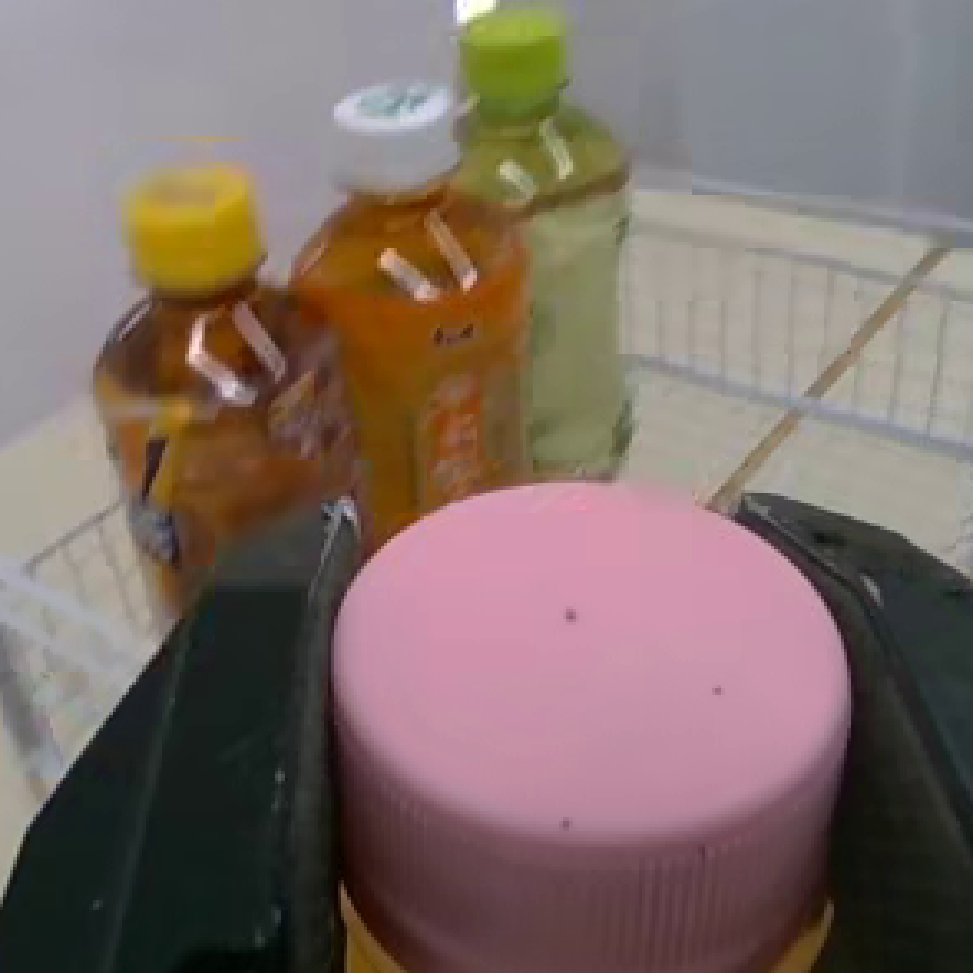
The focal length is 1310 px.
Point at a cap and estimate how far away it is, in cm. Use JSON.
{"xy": [594, 680], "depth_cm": 7.4}
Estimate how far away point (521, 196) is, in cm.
37.0
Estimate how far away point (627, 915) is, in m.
0.068
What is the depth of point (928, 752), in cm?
6.6
